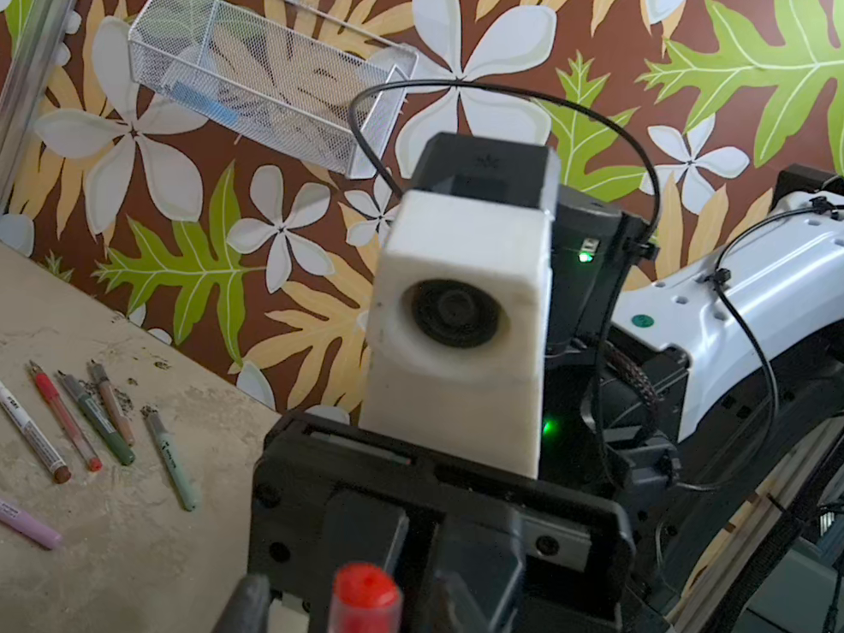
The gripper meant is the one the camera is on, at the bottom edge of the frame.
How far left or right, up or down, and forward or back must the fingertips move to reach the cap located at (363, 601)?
right 2 mm, then up 15 mm, then back 10 mm
